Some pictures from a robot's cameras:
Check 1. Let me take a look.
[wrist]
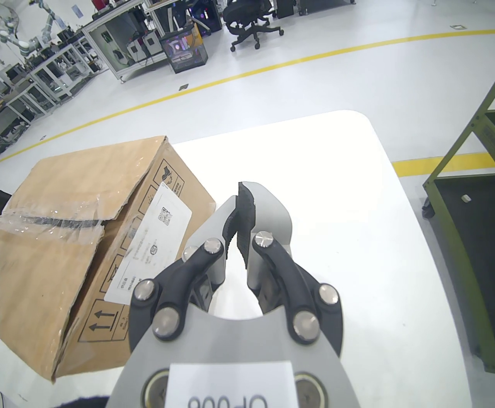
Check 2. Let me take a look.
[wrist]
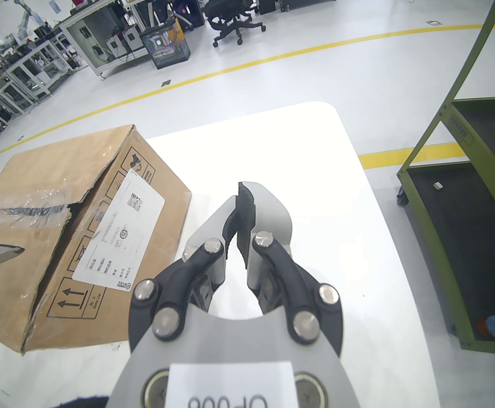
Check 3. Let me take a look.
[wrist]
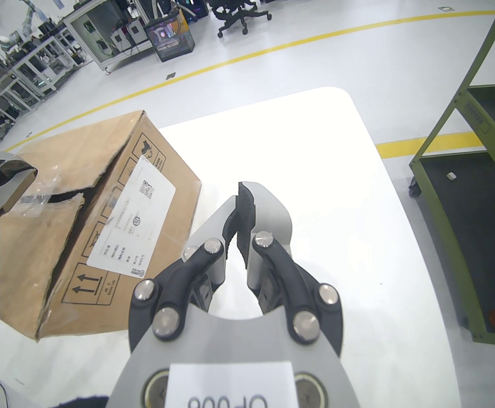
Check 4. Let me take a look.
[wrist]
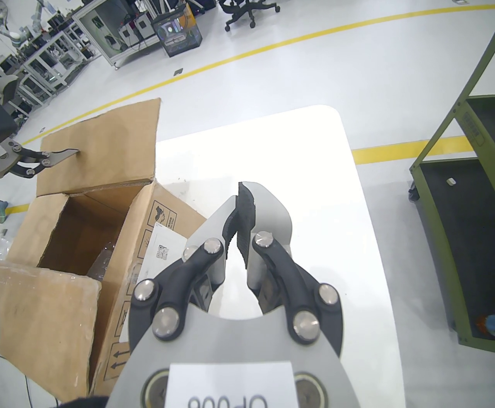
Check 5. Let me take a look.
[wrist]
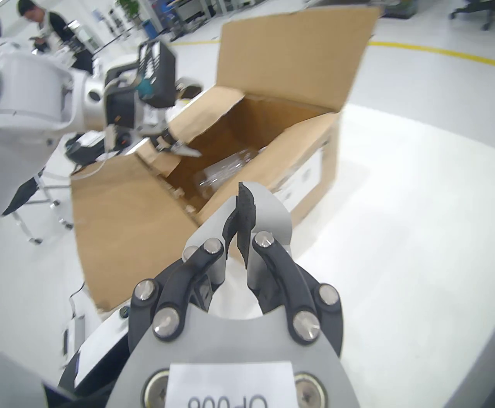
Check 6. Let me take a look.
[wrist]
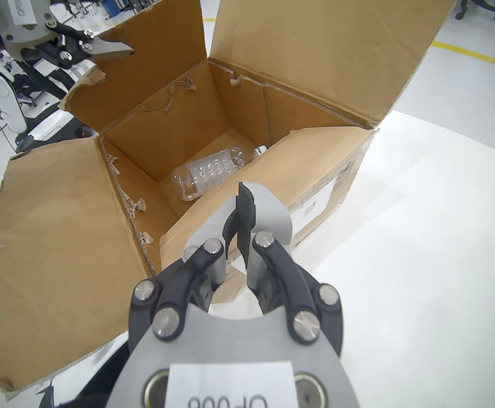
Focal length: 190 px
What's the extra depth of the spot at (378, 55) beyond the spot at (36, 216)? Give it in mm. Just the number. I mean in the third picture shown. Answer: 1116
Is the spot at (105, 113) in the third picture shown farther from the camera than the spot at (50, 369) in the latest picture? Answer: yes
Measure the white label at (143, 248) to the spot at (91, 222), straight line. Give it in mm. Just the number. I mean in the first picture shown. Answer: 54
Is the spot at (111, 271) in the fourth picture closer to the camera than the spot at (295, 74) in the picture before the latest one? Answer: yes
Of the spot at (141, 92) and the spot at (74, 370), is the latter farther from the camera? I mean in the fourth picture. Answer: no
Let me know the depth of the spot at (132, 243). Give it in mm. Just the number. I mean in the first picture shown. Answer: 185
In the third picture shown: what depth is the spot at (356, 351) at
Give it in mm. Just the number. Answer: 181
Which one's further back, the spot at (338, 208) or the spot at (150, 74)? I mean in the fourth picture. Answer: spot at (150, 74)
